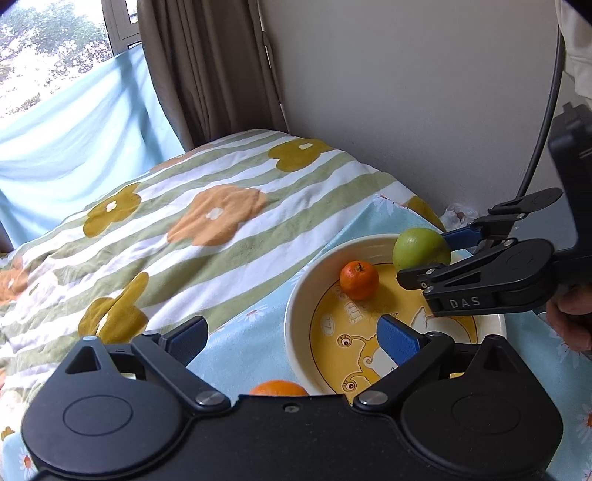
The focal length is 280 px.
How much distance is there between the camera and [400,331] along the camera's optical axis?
11.2 centimetres

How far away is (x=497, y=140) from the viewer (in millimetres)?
494

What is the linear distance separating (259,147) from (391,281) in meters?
0.891

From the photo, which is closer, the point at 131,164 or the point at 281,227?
the point at 281,227

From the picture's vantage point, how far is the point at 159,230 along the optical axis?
0.728 m

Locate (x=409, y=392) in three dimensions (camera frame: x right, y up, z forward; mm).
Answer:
(32, -37, 63)

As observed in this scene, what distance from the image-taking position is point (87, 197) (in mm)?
1122

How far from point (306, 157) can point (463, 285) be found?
31.30 inches

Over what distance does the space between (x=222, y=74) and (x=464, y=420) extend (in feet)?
4.557

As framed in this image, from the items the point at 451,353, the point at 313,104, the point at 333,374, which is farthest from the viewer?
the point at 313,104

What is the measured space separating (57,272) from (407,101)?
1.226m

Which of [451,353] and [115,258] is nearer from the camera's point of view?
[451,353]

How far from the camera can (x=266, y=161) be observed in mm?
909

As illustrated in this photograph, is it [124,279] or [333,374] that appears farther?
[124,279]

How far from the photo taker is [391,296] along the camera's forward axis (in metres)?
0.259

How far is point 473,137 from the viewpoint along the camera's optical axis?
55.3 centimetres

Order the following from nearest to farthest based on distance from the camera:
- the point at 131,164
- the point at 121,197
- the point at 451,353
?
the point at 451,353
the point at 121,197
the point at 131,164

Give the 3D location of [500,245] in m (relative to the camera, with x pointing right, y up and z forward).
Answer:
(0.133, 0.007, 0.137)

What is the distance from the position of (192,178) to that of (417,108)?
76.8 cm

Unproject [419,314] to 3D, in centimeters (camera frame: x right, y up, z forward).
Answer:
(12.3, -5.5, 23.9)

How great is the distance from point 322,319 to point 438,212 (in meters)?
0.745

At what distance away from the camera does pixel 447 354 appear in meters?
0.079

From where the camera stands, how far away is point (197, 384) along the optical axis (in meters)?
0.067
